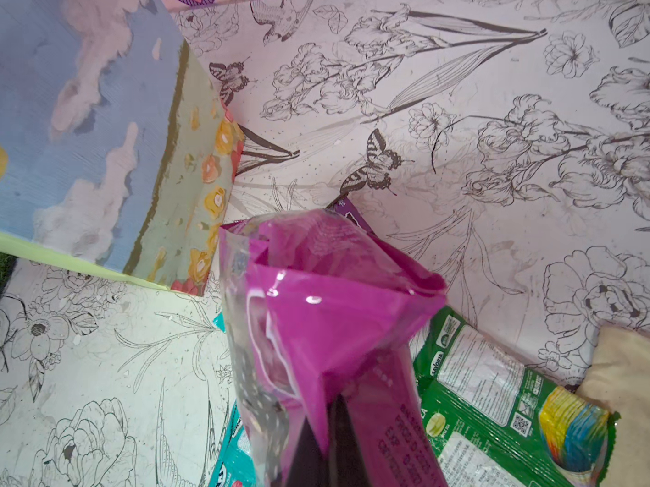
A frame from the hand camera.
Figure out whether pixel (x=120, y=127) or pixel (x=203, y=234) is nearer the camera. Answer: pixel (x=120, y=127)
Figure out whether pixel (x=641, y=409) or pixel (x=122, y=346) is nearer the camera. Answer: pixel (x=641, y=409)
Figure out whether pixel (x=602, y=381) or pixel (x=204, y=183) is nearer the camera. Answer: pixel (x=602, y=381)
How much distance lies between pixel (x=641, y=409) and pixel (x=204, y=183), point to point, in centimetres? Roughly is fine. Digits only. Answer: 44
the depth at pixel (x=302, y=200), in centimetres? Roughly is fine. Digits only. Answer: 38
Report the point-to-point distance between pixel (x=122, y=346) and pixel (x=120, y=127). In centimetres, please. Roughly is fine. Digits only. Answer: 26
